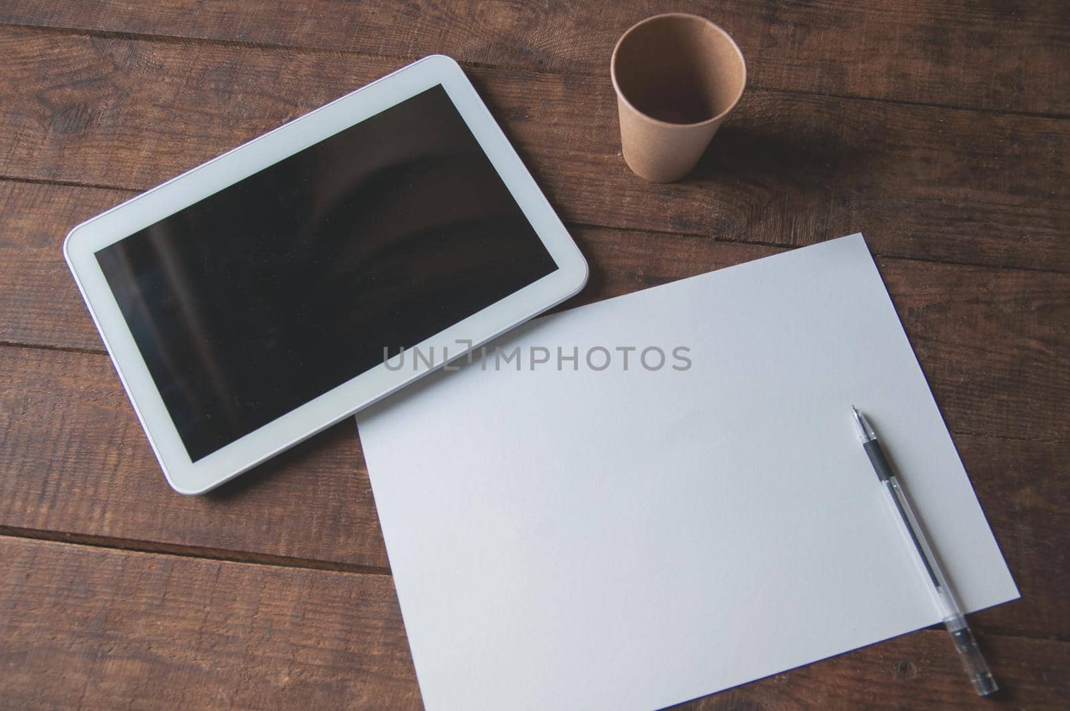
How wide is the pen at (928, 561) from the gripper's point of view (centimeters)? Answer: 0.8 cm
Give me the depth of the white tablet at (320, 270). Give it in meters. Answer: 0.518 m
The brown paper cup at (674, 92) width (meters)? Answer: 0.069 m
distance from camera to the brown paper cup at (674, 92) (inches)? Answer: 20.7 in
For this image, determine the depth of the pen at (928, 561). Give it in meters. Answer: 0.477 m
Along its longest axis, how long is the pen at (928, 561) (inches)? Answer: 6.3 in
